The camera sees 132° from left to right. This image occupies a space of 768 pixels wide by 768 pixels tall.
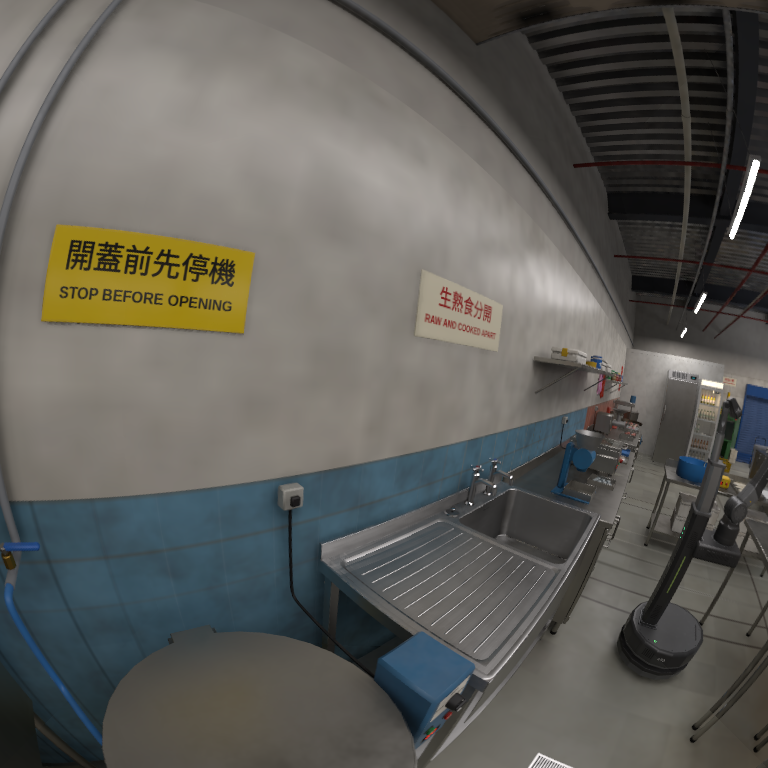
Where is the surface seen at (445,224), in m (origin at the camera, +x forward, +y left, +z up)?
(1.082, -0.219, 0.567)

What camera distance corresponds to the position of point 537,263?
1.710 meters

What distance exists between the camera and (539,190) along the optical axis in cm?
166.0

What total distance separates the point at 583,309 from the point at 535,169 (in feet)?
4.961

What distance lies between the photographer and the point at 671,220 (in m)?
2.934

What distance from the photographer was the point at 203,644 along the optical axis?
0.478 metres

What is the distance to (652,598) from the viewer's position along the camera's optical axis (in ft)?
3.829

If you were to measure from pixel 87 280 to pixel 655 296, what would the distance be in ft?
37.179

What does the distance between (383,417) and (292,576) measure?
1.829 ft

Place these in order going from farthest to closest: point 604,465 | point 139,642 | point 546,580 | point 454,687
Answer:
point 604,465
point 546,580
point 139,642
point 454,687

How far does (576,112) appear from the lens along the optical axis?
7.199 ft

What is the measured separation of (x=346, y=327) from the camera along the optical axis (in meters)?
0.869

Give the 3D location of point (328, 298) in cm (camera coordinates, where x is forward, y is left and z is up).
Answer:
(81.3, 13.9, 21.5)

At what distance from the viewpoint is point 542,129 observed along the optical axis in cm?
167.0

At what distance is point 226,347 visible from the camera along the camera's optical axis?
654 millimetres

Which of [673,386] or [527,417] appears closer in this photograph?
[527,417]

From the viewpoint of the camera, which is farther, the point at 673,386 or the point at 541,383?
the point at 673,386

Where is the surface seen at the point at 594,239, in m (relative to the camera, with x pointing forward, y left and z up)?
(2.850, -2.252, 1.546)

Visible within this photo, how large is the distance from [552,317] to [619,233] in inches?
178.76

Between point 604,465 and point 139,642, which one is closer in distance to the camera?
point 139,642

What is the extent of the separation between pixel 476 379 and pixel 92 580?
1479 mm

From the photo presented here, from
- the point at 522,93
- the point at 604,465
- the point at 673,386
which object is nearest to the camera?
the point at 522,93

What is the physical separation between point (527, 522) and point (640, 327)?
9.738 metres
